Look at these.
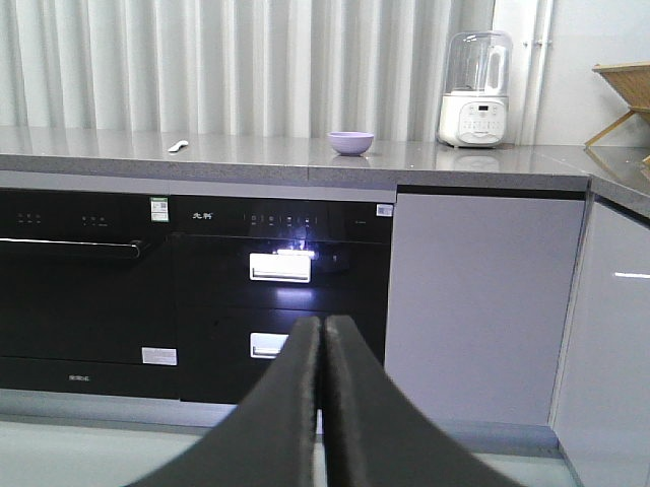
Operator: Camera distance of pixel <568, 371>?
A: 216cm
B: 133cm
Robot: B
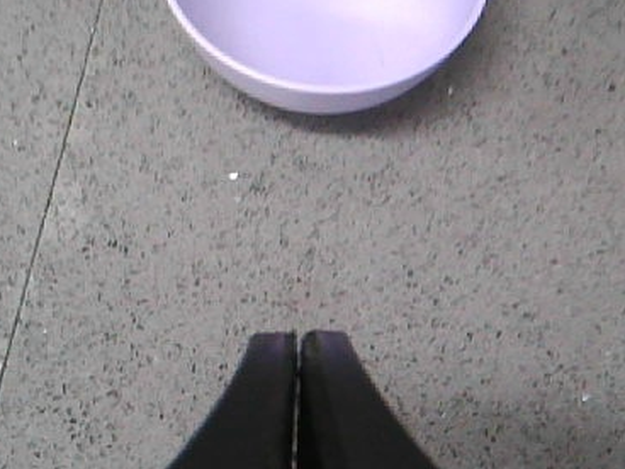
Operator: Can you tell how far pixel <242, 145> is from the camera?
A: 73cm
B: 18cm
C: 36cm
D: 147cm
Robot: C
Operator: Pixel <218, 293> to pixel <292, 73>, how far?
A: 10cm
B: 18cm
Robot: A
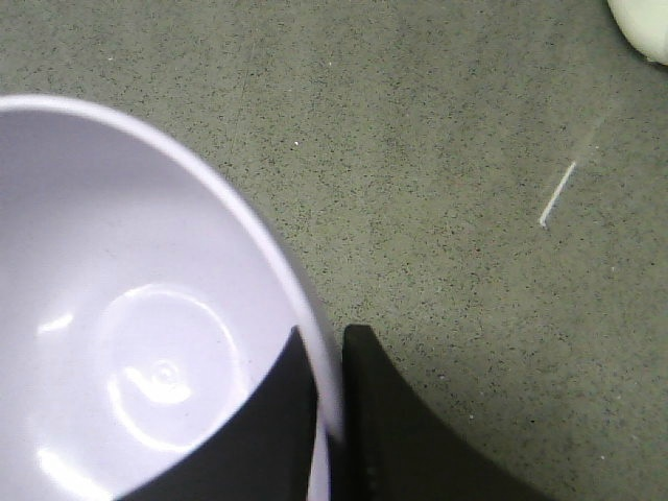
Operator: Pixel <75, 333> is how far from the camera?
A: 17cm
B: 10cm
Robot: A
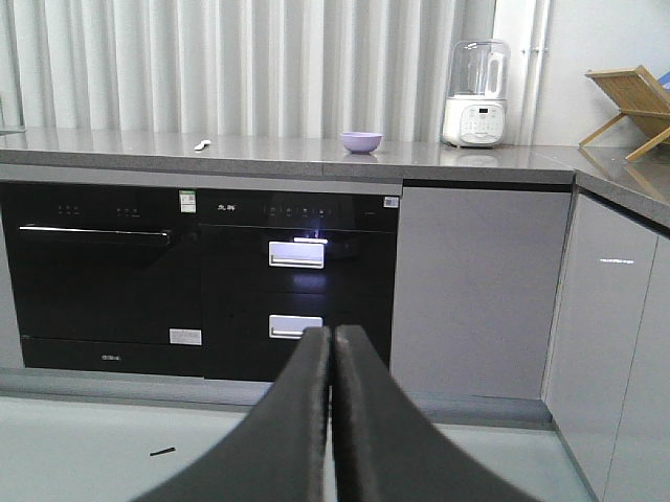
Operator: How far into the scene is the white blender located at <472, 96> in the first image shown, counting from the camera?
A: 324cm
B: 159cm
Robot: B
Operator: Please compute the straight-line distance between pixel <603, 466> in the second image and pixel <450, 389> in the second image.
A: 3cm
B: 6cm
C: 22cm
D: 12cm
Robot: B
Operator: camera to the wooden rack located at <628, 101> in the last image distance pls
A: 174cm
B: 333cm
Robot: A
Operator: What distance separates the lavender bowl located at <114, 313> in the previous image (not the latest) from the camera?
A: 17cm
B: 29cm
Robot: A
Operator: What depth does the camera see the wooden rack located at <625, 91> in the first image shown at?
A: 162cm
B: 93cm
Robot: A
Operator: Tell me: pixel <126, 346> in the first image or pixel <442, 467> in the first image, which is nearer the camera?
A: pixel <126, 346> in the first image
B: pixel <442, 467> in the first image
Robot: B
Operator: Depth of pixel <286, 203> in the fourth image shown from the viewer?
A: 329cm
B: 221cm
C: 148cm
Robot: C
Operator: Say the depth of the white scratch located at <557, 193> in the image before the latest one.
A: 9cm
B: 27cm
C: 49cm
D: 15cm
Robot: C
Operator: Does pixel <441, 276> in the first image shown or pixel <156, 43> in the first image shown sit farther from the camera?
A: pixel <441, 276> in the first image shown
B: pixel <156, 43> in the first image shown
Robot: B
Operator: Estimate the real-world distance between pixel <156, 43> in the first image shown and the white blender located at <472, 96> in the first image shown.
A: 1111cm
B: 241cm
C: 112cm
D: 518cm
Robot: C
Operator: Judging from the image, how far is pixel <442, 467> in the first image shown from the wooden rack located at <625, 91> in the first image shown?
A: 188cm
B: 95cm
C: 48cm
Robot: A
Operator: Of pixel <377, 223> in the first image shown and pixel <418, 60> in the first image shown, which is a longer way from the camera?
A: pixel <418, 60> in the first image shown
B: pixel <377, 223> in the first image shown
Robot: A
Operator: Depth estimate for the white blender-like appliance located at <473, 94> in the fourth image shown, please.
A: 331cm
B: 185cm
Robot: B
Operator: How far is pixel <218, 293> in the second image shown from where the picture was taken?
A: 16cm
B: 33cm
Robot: B
